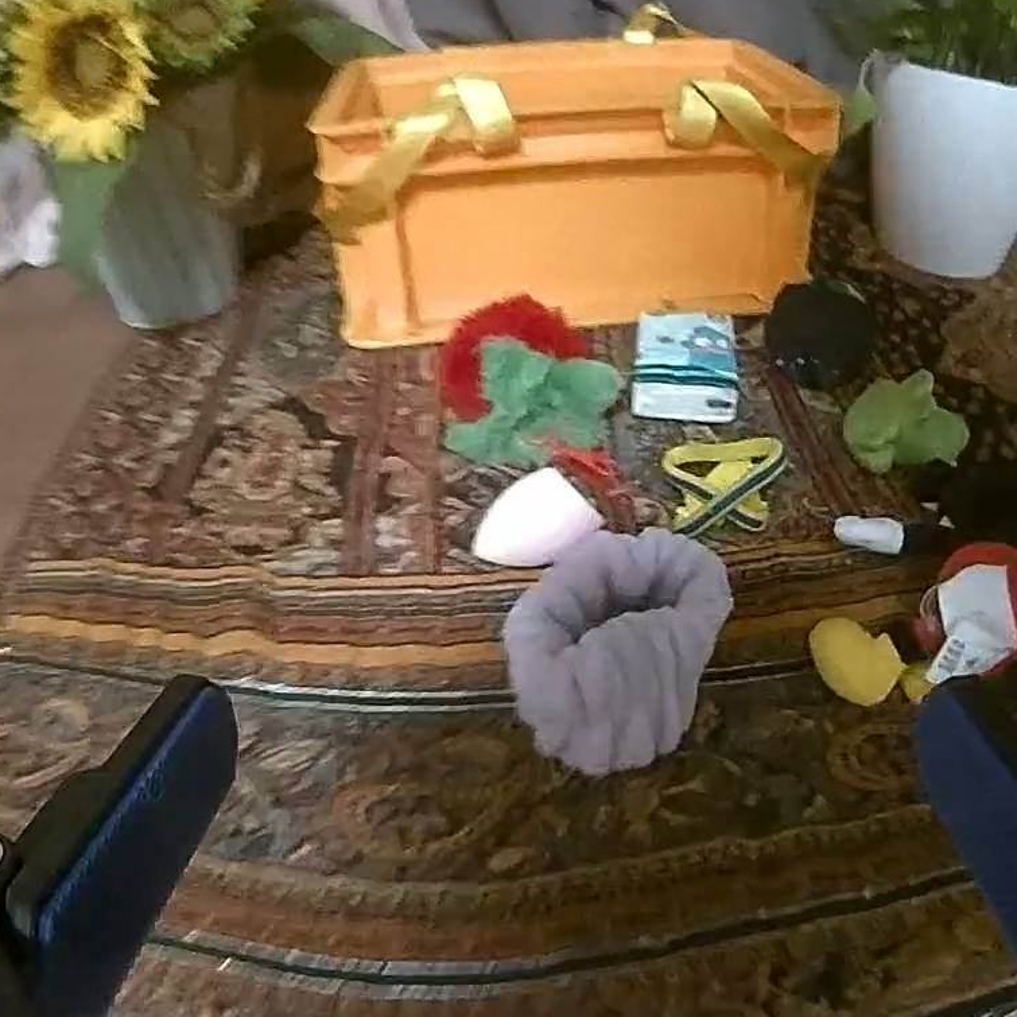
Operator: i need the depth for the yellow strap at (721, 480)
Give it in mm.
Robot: 353
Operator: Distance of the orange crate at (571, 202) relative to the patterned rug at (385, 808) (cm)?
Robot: 32.3
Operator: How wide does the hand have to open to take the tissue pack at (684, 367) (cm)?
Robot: 5.3
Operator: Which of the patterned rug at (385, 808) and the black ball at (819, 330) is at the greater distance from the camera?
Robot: black ball
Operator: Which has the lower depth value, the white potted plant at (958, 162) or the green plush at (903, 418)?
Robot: green plush
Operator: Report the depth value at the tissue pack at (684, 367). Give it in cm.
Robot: 41.5
